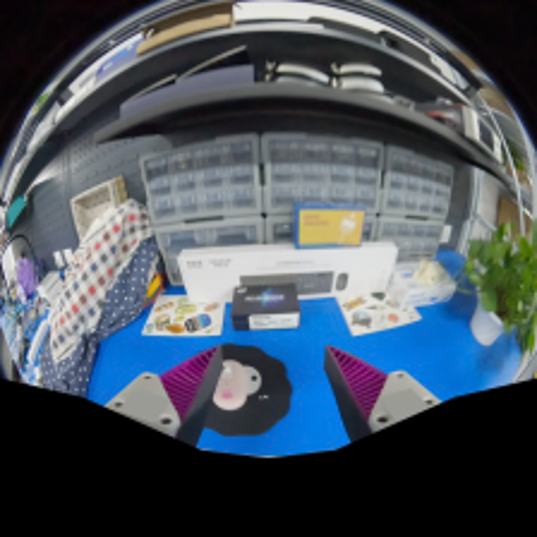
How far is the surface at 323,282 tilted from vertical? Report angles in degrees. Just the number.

1

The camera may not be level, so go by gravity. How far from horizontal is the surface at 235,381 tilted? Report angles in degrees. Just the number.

12

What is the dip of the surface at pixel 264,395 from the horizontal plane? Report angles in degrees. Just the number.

1

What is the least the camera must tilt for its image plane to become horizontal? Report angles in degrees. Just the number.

57

